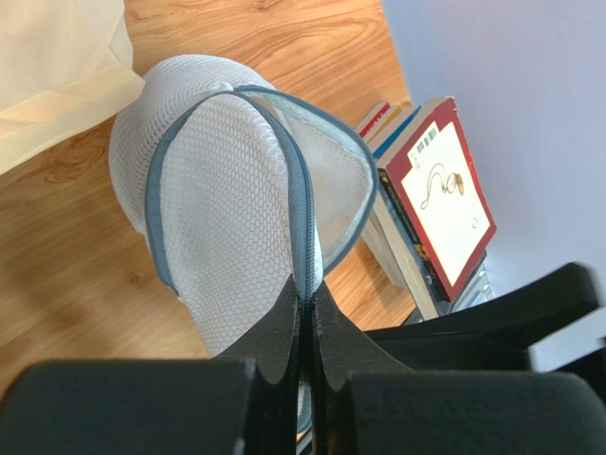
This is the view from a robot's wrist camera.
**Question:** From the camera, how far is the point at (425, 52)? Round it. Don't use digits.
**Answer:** twenty-one inches

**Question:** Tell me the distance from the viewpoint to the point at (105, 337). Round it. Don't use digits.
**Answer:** thirteen inches

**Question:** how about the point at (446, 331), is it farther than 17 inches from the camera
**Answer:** no

